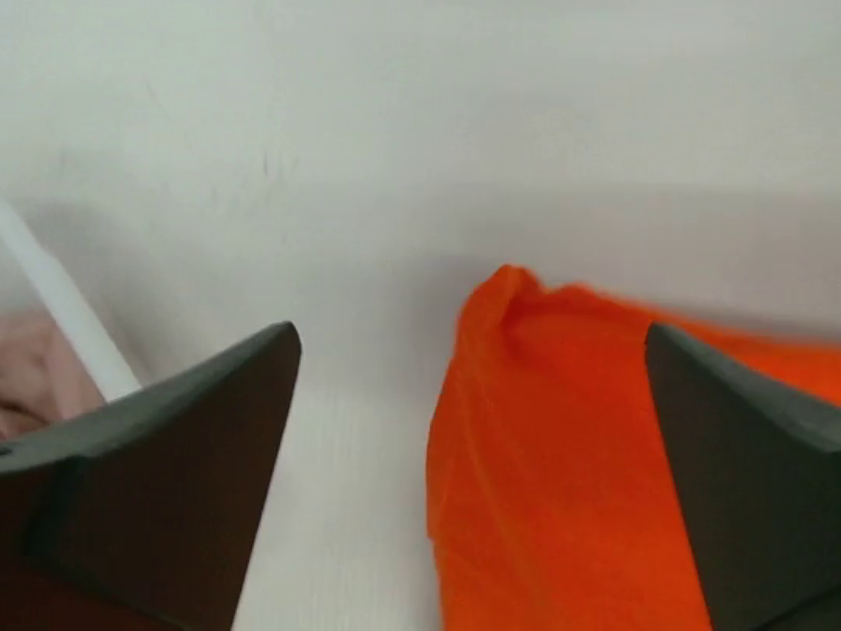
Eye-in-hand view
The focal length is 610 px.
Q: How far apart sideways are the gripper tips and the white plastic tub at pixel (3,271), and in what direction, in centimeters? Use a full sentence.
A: The horizontal offset in the image from the tool tip to the white plastic tub at pixel (3,271) is 26.9 centimeters to the left.
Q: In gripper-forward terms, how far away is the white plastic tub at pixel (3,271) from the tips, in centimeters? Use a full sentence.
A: Only counting the approach direction, the white plastic tub at pixel (3,271) is forward of the fingertip plane by 13.4 centimeters.
